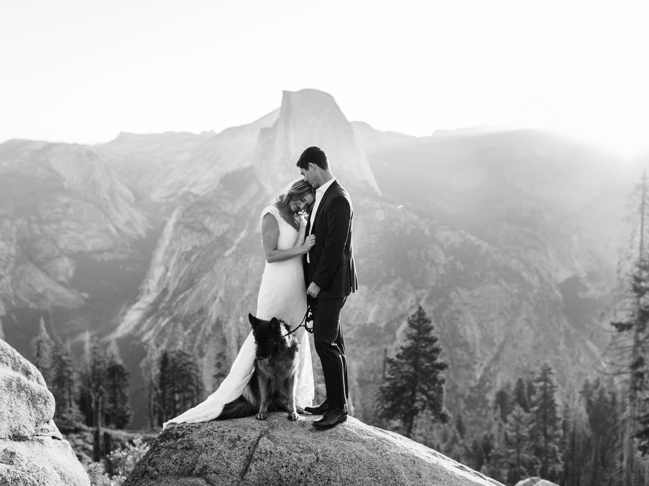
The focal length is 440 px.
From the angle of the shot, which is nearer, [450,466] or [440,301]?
[450,466]

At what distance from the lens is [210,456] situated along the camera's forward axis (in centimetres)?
543

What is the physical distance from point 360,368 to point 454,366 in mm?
14781

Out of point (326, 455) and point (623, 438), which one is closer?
point (326, 455)

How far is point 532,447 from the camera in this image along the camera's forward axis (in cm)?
3510

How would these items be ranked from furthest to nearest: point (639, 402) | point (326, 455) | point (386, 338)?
1. point (386, 338)
2. point (639, 402)
3. point (326, 455)

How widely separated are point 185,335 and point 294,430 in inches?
3087

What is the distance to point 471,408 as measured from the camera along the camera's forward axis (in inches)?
2492

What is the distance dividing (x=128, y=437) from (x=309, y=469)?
38895 millimetres

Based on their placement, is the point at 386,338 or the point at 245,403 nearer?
the point at 245,403

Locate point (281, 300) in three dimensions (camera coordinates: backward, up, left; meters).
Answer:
(-6.20, -0.81, 0.61)

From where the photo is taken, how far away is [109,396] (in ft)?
154

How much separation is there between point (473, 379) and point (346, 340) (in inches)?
780

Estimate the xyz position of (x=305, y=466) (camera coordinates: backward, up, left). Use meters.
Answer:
(-5.26, -2.67, 0.23)

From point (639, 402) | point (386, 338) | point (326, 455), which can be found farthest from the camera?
point (386, 338)

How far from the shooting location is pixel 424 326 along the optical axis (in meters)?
24.6

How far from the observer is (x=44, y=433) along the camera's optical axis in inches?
281

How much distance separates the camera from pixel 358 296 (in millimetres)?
78417

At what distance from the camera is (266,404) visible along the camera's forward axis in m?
5.99

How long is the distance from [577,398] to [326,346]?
210 feet

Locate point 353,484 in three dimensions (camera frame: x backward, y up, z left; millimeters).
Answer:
(-5200, -2851, -344)

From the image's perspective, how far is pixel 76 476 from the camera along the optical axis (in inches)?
265

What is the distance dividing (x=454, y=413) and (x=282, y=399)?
62138 millimetres
